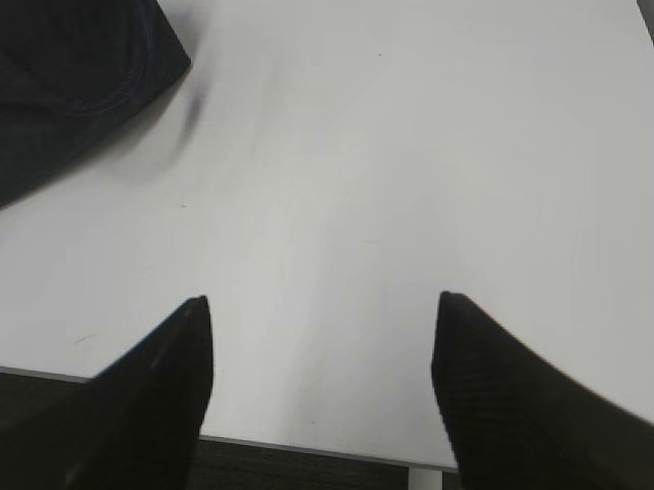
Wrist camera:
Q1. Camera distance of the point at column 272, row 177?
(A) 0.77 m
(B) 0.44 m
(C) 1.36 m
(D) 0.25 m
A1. B

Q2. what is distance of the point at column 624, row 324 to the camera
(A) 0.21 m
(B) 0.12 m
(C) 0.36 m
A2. C

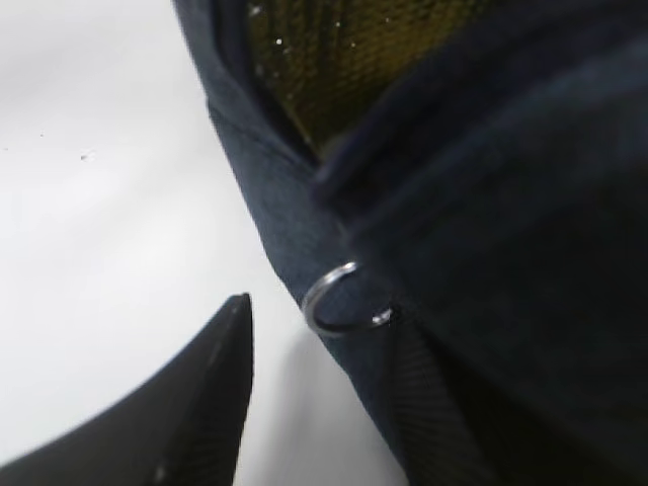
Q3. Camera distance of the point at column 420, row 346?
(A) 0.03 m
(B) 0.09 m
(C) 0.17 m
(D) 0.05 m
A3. B

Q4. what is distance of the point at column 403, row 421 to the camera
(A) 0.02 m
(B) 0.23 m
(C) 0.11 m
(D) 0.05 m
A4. C

